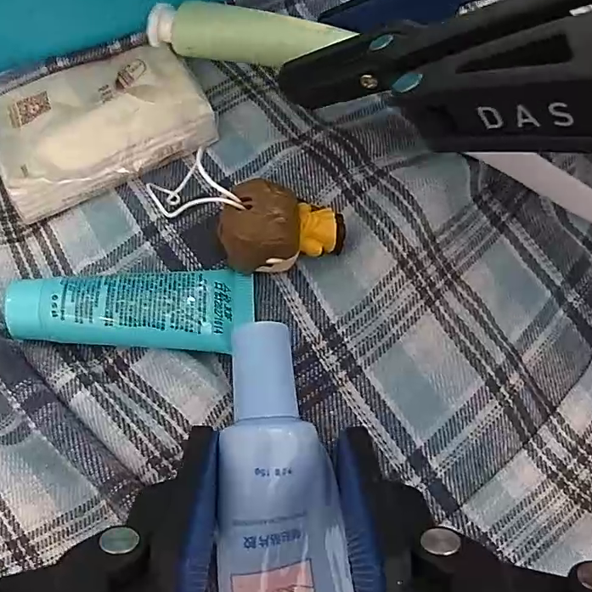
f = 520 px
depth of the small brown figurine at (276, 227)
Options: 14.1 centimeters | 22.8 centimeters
14.1 centimeters
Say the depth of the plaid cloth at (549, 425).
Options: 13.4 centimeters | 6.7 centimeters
13.4 centimeters
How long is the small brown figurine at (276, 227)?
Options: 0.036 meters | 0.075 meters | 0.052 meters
0.036 meters
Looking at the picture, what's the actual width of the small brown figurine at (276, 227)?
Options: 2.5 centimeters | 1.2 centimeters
2.5 centimeters
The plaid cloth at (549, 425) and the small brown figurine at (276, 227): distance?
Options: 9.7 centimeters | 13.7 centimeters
9.7 centimeters
